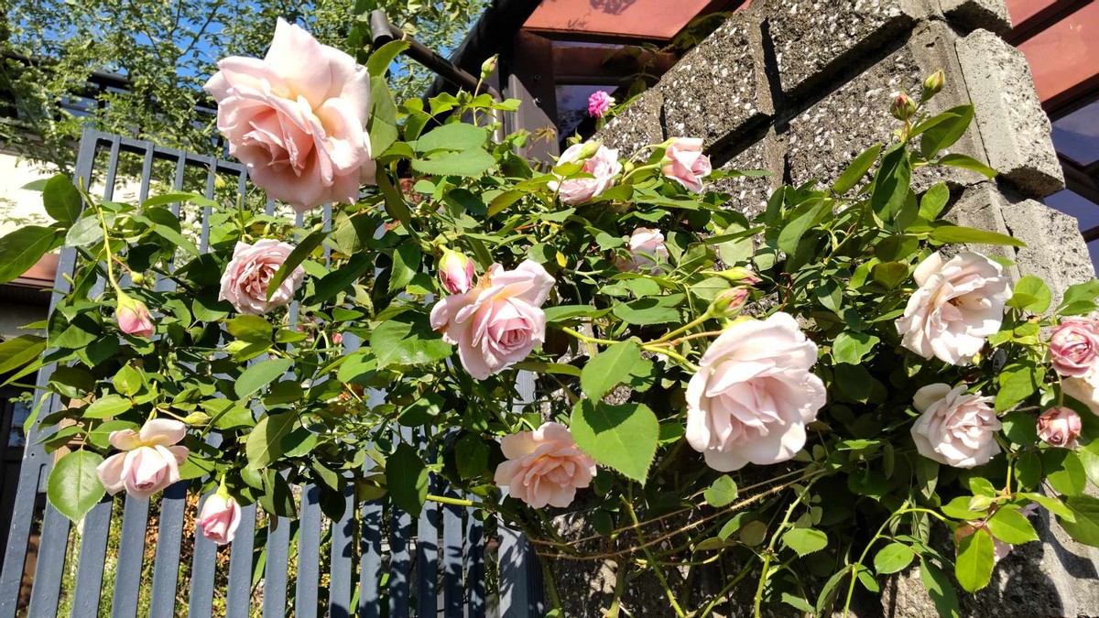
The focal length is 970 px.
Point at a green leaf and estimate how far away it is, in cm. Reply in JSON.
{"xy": [617, 436], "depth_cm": 56.8}
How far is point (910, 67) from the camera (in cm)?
95.8
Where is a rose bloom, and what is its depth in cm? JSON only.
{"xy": [297, 118], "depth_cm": 50.8}
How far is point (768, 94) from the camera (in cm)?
114.8
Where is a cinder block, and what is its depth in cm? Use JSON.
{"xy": [1010, 113], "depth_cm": 93.0}
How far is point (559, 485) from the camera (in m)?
0.79
